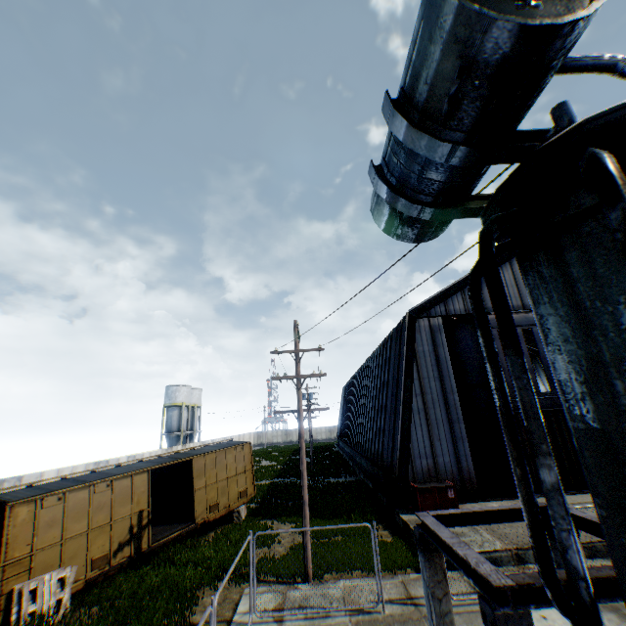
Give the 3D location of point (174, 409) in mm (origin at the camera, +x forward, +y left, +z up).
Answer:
(51812, 22911, -15949)

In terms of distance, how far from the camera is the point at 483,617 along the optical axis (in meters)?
3.04

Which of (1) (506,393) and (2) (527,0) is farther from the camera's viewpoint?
(1) (506,393)

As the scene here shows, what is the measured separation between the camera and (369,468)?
26.2 m

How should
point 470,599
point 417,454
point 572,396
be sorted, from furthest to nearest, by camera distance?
point 417,454, point 470,599, point 572,396

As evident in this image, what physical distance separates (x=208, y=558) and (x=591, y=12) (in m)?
16.8

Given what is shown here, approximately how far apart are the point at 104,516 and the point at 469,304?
871 inches

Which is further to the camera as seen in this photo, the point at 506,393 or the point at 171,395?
the point at 171,395

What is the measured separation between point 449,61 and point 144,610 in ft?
45.2

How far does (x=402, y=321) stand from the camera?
845 inches

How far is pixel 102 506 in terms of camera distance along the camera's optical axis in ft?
40.7

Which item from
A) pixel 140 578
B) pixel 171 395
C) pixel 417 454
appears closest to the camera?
pixel 140 578

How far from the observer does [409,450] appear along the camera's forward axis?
17.8m

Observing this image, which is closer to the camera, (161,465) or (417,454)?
(161,465)

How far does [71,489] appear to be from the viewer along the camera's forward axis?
11609 millimetres

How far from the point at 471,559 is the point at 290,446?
236ft

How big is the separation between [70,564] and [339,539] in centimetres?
1069

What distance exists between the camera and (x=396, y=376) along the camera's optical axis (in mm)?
20312

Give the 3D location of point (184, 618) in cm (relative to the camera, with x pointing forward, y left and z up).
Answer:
(933, 383, -911)

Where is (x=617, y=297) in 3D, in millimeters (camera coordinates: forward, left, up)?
(1562, -1521, 76)

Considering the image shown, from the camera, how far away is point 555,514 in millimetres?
1492

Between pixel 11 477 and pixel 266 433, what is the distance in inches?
2614

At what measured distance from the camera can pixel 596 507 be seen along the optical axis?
175 cm
